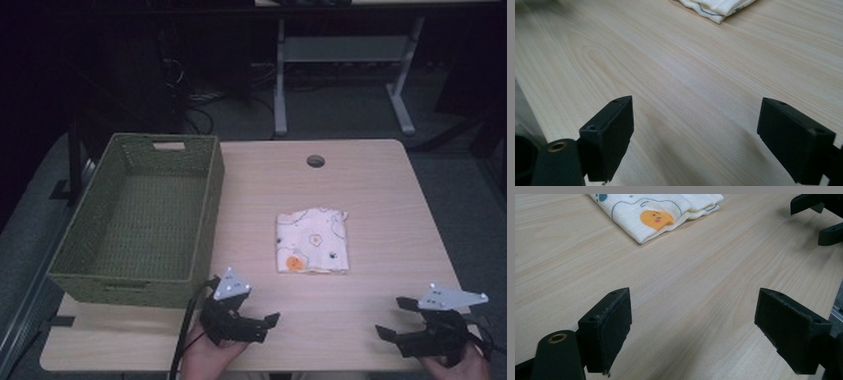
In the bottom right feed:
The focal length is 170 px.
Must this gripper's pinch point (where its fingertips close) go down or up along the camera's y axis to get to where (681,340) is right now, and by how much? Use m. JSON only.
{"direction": "down", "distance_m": 0.034}

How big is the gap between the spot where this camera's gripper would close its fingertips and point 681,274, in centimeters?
5.6

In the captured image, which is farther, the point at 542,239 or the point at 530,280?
the point at 542,239

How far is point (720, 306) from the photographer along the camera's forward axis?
0.15 metres

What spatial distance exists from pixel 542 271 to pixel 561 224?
0.06 m

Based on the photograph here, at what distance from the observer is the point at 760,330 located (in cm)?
15.0

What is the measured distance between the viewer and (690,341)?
0.13 meters

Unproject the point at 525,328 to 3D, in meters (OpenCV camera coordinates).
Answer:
(-0.104, 0.028, 0.113)

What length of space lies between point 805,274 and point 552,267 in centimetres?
27.2

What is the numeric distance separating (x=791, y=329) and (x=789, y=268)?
167 mm

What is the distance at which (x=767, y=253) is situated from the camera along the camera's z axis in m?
0.21

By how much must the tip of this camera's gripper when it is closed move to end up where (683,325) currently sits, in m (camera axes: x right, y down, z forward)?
(-0.006, 0.024, 0.025)

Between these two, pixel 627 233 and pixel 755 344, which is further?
pixel 627 233

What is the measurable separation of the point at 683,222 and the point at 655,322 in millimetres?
135

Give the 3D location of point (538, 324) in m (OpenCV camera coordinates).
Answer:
(-0.098, 0.026, 0.116)

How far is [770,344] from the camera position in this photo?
14.5 cm

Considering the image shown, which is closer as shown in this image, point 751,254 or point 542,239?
point 542,239

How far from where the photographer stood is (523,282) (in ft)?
0.42

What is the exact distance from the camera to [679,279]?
162mm

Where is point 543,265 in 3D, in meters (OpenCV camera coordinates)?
(-0.114, -0.019, 0.140)

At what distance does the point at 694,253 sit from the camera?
0.18 meters

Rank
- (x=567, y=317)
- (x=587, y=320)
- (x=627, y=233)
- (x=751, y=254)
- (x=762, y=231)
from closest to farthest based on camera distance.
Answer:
(x=587, y=320) → (x=567, y=317) → (x=627, y=233) → (x=751, y=254) → (x=762, y=231)

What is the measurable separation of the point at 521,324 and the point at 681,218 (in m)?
0.17

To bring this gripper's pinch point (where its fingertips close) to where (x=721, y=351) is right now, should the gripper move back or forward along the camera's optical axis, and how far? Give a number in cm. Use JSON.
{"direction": "forward", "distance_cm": 2.0}

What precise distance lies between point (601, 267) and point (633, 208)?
80 mm

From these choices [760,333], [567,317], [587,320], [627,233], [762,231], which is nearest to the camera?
[587,320]

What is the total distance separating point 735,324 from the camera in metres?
0.15
